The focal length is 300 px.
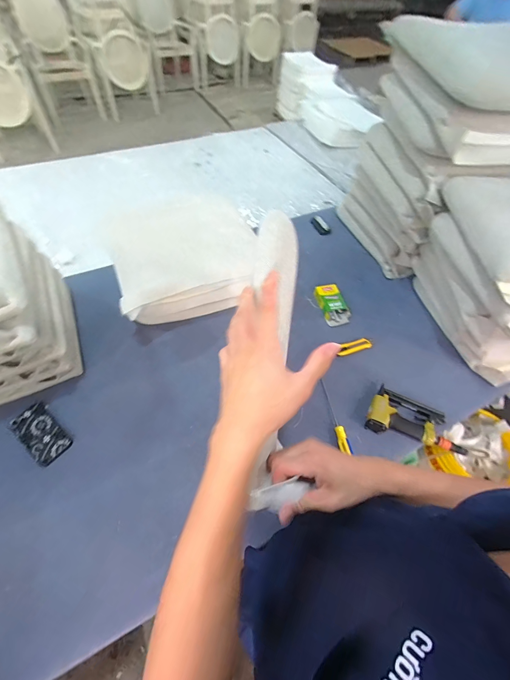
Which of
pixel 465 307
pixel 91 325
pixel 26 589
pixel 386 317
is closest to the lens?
pixel 26 589

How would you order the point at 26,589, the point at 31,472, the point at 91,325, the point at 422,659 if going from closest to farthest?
the point at 422,659
the point at 26,589
the point at 31,472
the point at 91,325

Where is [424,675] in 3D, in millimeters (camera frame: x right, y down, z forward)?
(83, 166, 146)

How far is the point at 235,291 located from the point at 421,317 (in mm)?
630

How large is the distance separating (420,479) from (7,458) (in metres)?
0.853

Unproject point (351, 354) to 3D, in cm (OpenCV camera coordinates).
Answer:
(30.1, 4.4, 92.6)

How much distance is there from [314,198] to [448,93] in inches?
36.11

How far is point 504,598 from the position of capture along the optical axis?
0.490 ft

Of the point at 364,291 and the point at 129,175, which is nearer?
the point at 364,291

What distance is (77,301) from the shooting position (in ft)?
3.106

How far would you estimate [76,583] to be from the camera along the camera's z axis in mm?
593

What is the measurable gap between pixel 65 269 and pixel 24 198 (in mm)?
578

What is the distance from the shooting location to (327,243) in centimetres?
120.2

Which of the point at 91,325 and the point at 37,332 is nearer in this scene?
the point at 37,332

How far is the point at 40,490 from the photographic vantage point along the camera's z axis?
661mm

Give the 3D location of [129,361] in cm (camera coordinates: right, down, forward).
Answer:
(-36.8, 6.3, 87.2)

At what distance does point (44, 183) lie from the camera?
1536 millimetres

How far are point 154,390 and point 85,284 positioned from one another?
18.34 inches

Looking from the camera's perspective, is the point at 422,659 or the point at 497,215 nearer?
the point at 422,659

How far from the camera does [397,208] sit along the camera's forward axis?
988mm

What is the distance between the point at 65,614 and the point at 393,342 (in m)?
1.036

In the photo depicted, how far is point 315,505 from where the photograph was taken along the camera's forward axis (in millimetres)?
347

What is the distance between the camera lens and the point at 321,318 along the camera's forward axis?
39.28 inches
